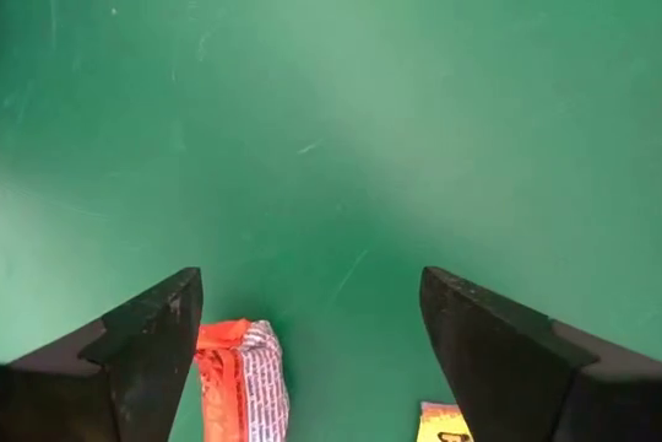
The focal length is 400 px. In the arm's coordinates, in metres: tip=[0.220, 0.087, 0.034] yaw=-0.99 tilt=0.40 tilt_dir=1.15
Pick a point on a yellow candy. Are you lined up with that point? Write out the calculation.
Yellow candy: pixel (446, 422)
Spot straight below the gripper: (327, 266)
Gap right in the picture: about 0.042 m
Gap up in the picture: about -0.053 m
Picture right, in the arm's axes = (cos(yaw), sin(yaw)) = (cos(-0.99), sin(-0.99)) = (0.549, -0.836)
Picture up, in the arm's axes = (-sin(yaw), cos(yaw)) = (0.836, 0.549)
Move = gap right * picture right + gap up * picture up = 0.042 * (0.549, -0.836) + (-0.053) * (0.836, 0.549) = (-0.021, -0.064) m
Target = tip + move = (0.220, 0.087) + (-0.021, -0.064) = (0.199, 0.023) m
Distance to move = sqrt((-0.021)^2 + (-0.064)^2) = 0.067 m
Lined up (within 0.02 m)? 0.067 >= 0.02, so no
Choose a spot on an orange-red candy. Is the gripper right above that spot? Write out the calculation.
Orange-red candy: pixel (237, 381)
Spot straight below the gripper: (327, 266)
Gap right in the picture: about -0.026 m
Gap up in the picture: about -0.034 m
Picture right, in the arm's axes = (cos(yaw), sin(yaw)) = (cos(-0.99), sin(-0.99)) = (0.549, -0.836)
Picture up, in the arm's axes = (-sin(yaw), cos(yaw)) = (0.836, 0.549)
Move = gap right * picture right + gap up * picture up = -0.026 * (0.549, -0.836) + (-0.034) * (0.836, 0.549) = (-0.043, 0.003) m
Target = tip + move = (0.220, 0.087) + (-0.043, 0.003) = (0.177, 0.090) m
Distance to move = sqrt((-0.043)^2 + 0.003^2) = 0.043 m
Lined up (within 0.02 m)? 0.043 >= 0.02, so no
